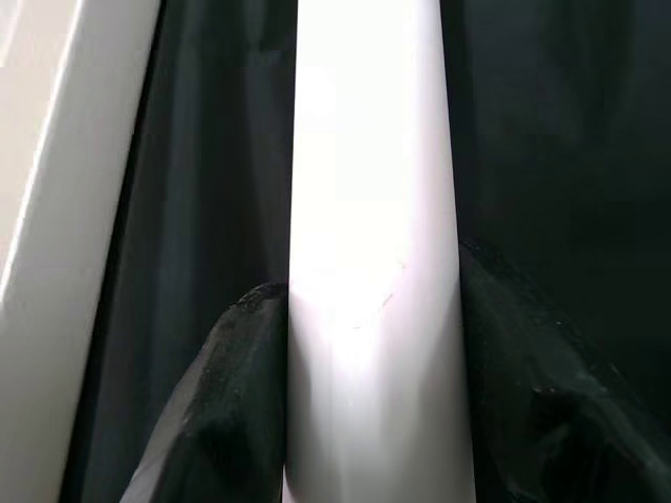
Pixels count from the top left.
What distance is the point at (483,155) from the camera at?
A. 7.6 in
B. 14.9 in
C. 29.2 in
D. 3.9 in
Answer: D
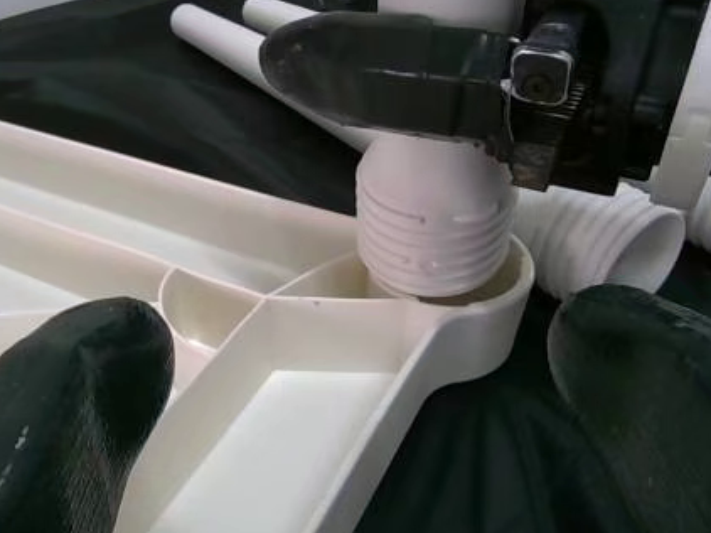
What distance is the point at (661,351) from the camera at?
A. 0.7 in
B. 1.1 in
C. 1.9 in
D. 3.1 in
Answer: D
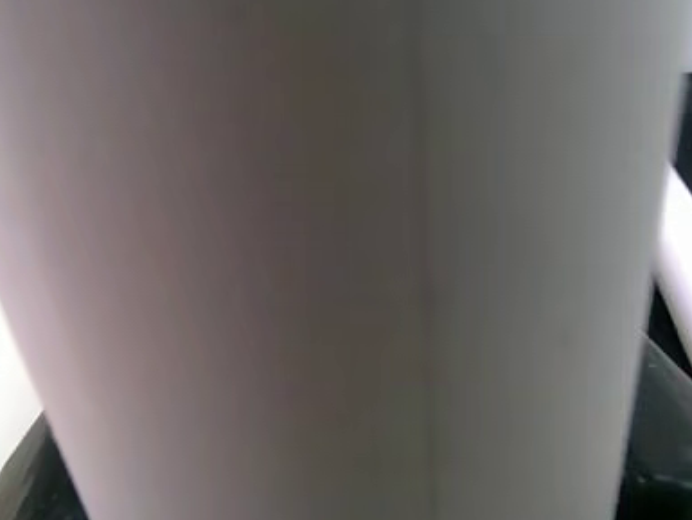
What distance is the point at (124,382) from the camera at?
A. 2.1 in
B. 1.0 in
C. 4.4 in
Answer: A
